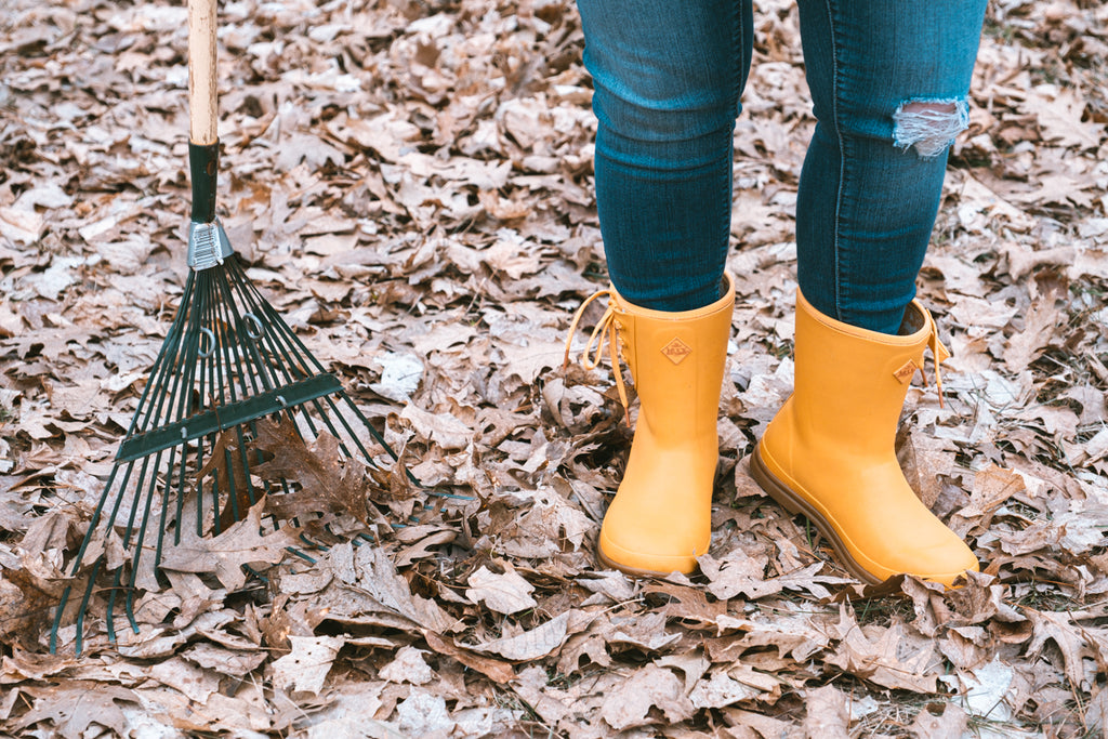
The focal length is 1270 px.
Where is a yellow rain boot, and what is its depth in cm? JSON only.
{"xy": [663, 430], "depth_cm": 118.5}
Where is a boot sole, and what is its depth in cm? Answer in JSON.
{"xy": [808, 513], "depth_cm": 122.1}
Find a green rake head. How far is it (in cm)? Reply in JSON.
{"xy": [210, 435], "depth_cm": 123.2}
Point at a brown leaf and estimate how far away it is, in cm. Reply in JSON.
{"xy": [229, 550], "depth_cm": 115.6}
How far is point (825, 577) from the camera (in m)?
1.158
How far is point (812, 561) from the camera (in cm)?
119.3
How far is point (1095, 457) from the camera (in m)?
1.307
